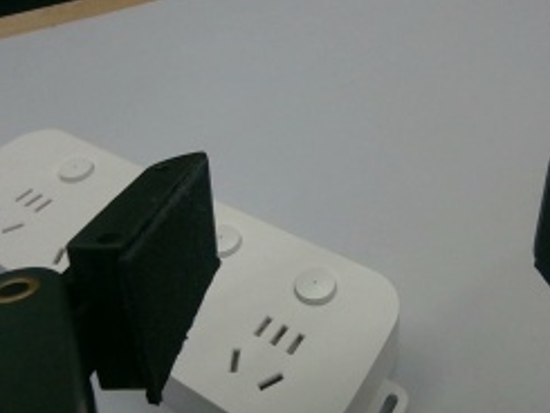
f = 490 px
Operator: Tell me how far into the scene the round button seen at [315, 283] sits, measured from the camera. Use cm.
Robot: Depth: 17 centimeters.
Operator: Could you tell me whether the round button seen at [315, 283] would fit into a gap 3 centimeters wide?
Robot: yes
